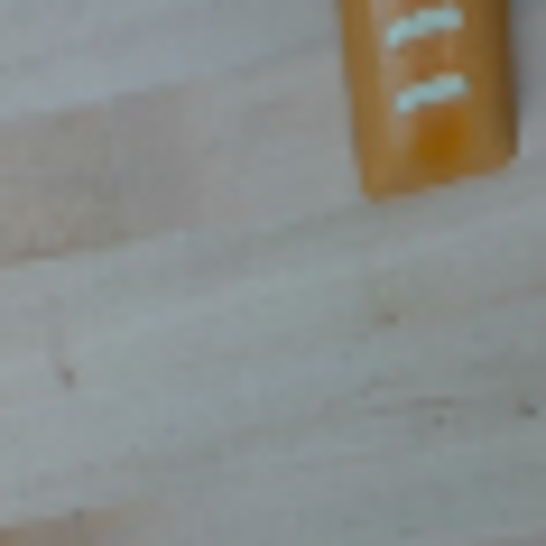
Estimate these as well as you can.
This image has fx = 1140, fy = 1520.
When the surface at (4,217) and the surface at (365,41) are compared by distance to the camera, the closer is the surface at (365,41).
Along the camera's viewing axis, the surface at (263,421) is 39 cm out.
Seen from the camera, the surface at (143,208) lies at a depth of 36 cm.
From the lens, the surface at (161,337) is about 38 cm away.
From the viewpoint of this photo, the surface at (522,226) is 36 cm away.
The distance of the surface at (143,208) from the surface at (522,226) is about 12 cm.
